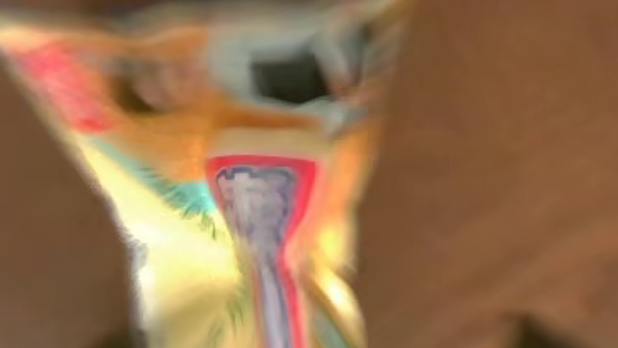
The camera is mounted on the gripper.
Prompt: Estimate depth: the point at <520, 302>.
Response: 28.7cm

Prompt: I'm checking: the point at <117, 155> further than 30cm from the camera? True or false?
Response: false

Prompt: Camera distance of the point at <180, 267>?
Response: 22.5cm

Prompt: Between the point at <180, 267> and the point at <428, 305>, what's the distance?
Response: 12.3cm

Prompt: Camera-wise, the point at <5, 50> or the point at <428, 305>, which is closer?
Response: the point at <5, 50>

Prompt: distance camera the point at <115, 218>
Response: 23.0cm

